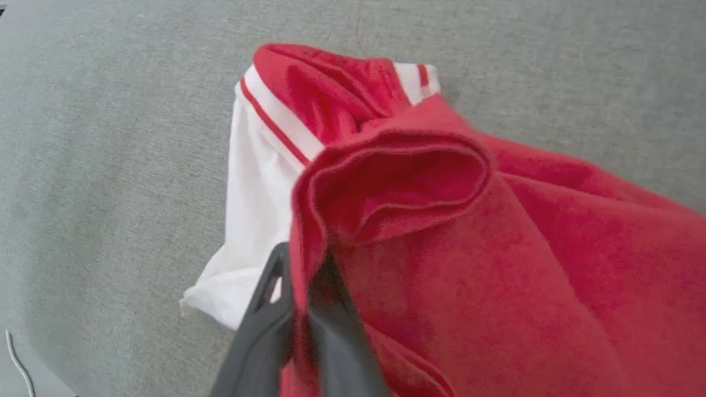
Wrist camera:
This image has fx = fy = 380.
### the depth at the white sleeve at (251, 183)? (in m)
0.17

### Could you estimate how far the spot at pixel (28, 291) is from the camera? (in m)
0.25

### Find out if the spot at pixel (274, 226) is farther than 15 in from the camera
no

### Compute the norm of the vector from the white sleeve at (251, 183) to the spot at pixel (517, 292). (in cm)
12

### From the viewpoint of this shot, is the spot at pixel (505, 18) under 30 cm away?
yes

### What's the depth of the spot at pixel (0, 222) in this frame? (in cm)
28

